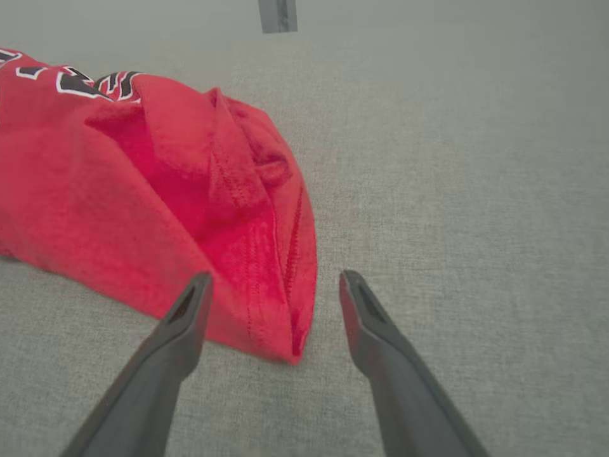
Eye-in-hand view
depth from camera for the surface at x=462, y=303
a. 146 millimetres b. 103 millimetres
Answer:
a
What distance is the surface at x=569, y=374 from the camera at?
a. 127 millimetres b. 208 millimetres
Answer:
a
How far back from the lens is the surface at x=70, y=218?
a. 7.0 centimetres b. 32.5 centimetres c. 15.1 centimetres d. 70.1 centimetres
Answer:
c
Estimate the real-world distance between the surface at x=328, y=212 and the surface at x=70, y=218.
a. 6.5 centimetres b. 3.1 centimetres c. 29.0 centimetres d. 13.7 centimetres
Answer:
d
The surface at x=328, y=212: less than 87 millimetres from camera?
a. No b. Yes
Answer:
a
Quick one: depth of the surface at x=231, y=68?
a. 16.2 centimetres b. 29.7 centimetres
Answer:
b
